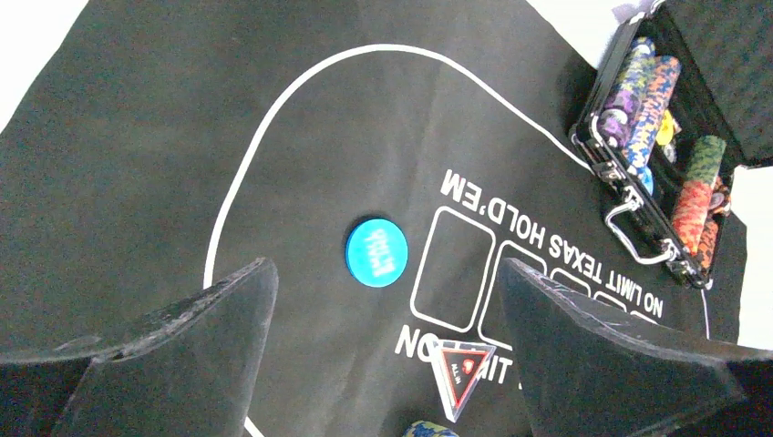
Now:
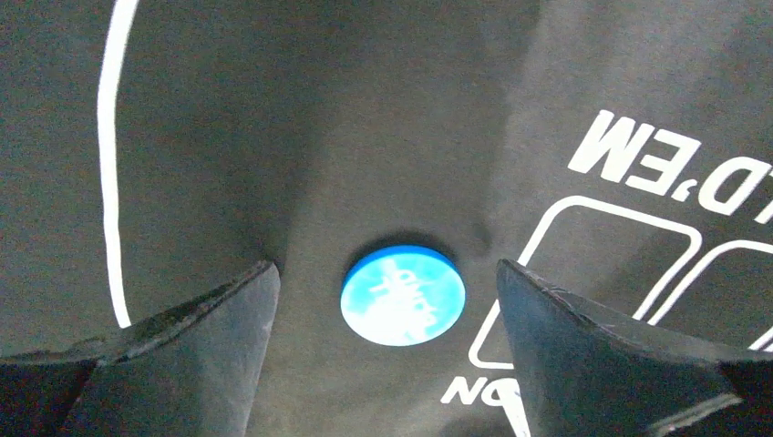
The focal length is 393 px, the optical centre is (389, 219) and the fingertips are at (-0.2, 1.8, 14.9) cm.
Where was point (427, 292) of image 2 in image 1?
[390, 246]
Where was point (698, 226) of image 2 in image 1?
[492, 228]
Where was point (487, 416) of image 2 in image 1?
[421, 373]
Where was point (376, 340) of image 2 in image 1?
[363, 281]
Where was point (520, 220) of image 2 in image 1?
[425, 214]
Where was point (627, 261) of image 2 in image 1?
[472, 244]
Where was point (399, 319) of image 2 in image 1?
[377, 263]
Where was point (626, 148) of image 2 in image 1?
[458, 187]
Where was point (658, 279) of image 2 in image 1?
[486, 258]
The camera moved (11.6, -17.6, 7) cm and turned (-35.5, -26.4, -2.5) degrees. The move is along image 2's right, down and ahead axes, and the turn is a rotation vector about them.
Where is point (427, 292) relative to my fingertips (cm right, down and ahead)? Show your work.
Same point in image 1: (390, 246)
Lens distortion: small
Without the rotation = (390, 246) rotated by (35.5, 26.4, 2.5) degrees = (617, -38)
Disparity in y = -38 - 292 = -330 px
Pixels from centre = -38 - 219 = -257 px
Depth = (focal length × move down - pixels from centre × move ahead) / disparity = (393 × (-17.6) - (-257) × 7) / (-330) = (-6916.8 - (-1799)) / (-330) = -5117.8 / (-330) = 15.5 cm
Right of the camera = (x - centre x) × depth / focal length = (427 - 389) × 15.5 / 393 = 1.5 cm
Down from the camera = (y - centre y) × depth / focal length = (292 - 219) × 15.5 / 393 = 2.9 cm
Offset = (right, down, depth) - fingertips = (1.5, 2.9, 15.5) - (-0.2, 1.8, 14.9) = (1.7, 1.1, 0.6) cm
Between the fingers? maybe
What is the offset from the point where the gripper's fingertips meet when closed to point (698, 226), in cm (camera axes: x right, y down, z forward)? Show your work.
Same point in image 1: (492, 228)
Lens distortion: small
Without the rotation = (492, 228) rotated by (35.5, 26.4, 2.5) degrees = (809, -87)
Disparity in y = -87 - 226 = -313 px
Pixels from centre = -87 - 219 = -306 px
Depth = (focal length × move down - pixels from centre × move ahead) / disparity = (393 × (-17.6) - (-306) × 7) / (-313) = (-6916.8 - (-2142)) / (-313) = -4774.8 / (-313) = 15.3 cm
Right of the camera ≈ 12.2 cm
Down from the camera ≈ 0.3 cm
Offset = (right, down, depth) - fingertips = (12.2, 0.3, 15.3) - (-0.2, 1.8, 14.9) = (12.4, -1.5, 0.4) cm
Between the fingers? no
